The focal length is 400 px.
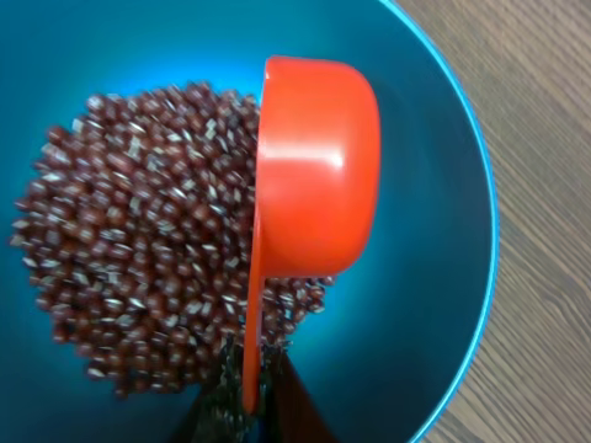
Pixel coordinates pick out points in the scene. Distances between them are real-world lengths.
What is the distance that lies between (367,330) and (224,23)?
125mm

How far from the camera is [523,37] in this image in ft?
0.873

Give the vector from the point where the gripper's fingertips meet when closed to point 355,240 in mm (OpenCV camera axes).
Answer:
(23, -30, 6)

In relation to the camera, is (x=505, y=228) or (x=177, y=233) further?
(x=505, y=228)

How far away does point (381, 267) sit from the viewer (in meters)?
0.160

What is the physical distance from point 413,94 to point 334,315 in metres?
0.088

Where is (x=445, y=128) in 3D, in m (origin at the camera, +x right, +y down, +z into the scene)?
(0.047, -0.029, 0.129)

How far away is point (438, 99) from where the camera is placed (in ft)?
0.419

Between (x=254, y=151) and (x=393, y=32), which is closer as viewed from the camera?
(x=393, y=32)

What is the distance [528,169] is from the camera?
253 mm

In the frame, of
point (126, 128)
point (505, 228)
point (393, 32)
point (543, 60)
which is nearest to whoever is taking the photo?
point (393, 32)

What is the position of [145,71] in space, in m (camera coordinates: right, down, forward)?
(-0.060, -0.060, 0.156)

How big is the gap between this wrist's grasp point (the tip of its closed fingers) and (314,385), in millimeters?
61

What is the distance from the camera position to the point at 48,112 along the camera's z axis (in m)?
0.137

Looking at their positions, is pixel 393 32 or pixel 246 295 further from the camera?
pixel 246 295

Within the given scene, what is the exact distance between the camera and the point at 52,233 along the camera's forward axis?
0.438ft

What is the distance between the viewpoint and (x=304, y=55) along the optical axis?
152 millimetres

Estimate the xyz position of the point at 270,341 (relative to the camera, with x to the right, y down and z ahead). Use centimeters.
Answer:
(-1.0, 4.8, 15.9)

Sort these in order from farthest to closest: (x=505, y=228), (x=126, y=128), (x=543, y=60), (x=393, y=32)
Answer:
(x=543, y=60) → (x=505, y=228) → (x=126, y=128) → (x=393, y=32)

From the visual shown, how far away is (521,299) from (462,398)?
0.066 meters

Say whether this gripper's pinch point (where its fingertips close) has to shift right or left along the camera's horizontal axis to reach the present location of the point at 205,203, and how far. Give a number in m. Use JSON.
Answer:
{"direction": "left", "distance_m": 0.026}

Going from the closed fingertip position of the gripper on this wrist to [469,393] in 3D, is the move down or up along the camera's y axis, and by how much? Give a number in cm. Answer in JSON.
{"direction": "down", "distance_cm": 5.9}

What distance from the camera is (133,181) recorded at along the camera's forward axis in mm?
143

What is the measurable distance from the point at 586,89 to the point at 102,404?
324 mm

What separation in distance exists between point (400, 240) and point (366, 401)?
0.192 feet

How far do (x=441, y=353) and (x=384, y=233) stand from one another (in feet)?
0.181

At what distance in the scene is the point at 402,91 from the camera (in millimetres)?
137
